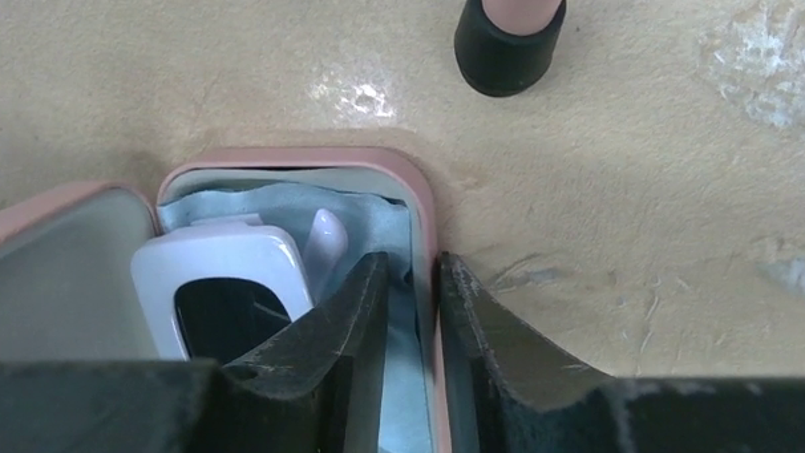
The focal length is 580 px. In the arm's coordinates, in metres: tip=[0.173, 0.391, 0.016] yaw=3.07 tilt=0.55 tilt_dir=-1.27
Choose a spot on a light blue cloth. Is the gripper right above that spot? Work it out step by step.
Light blue cloth: at (375, 221)
Going straight down, the gripper lands at: (408, 298)
Offset right in the image: about -0.008 m
Offset up in the image: about 0.023 m
Image right, in the arm's axes = (cos(yaw), sin(yaw)) = (cos(3.07), sin(3.07)) = (-0.997, 0.072)
Image up, in the arm's axes = (-sin(yaw), cos(yaw)) = (-0.072, -0.997)
Move = offset right * image right + offset up * image up = -0.008 * (-0.997, 0.072) + 0.023 * (-0.072, -0.997) = (0.006, -0.024) m
Target = tip + move = (0.173, 0.391) + (0.006, -0.024) = (0.179, 0.367) m
Length of the move = sqrt(0.006^2 + (-0.024)^2) = 0.025 m
Lined up (within 0.02 m)? 0.025 >= 0.02, so no
